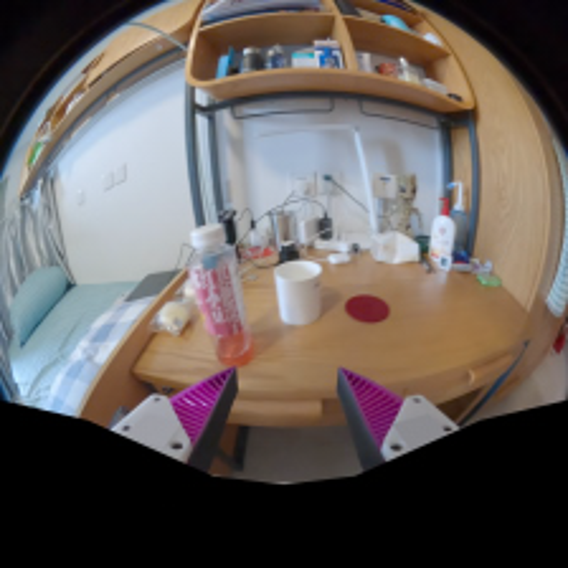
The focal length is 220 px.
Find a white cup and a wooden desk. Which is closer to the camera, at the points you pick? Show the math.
White cup: pixel (300, 292), depth: about 33.2 cm
Wooden desk: pixel (381, 356), depth: about 28.4 cm
Depths: 28.4 < 33.2
Closer to the camera: wooden desk
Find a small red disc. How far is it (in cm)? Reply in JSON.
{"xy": [368, 310], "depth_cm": 38.2}
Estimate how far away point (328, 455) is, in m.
0.72
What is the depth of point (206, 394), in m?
0.11
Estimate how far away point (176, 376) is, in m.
0.27
